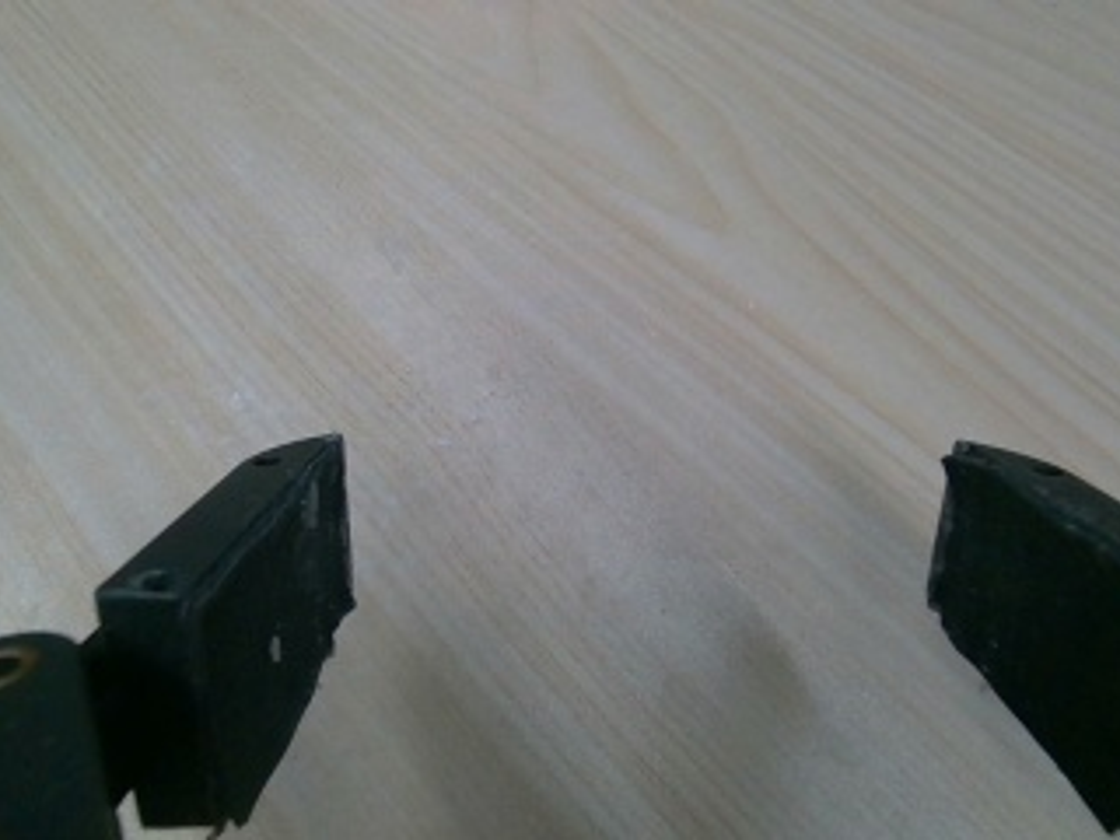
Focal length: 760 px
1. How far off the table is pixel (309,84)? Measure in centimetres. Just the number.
0.0
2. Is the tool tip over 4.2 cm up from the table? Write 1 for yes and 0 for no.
0
